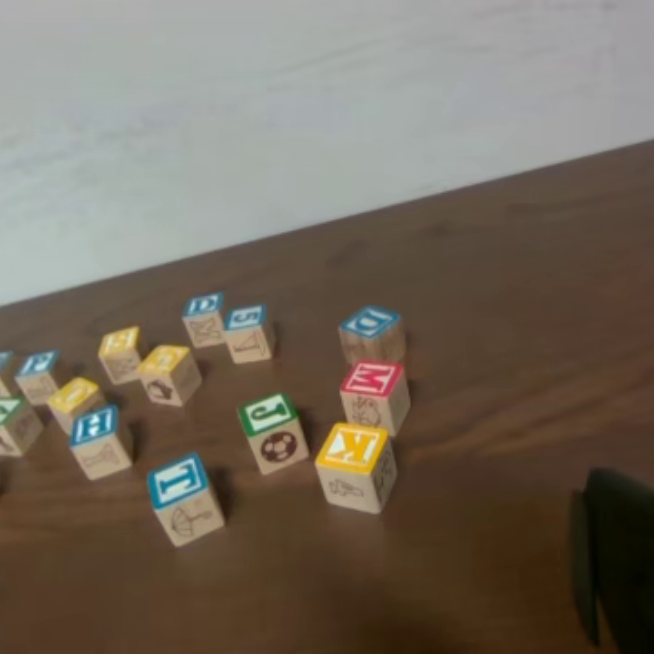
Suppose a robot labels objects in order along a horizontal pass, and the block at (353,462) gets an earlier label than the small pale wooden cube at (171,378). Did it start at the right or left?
right
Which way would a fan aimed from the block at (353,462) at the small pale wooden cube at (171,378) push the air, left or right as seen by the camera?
left
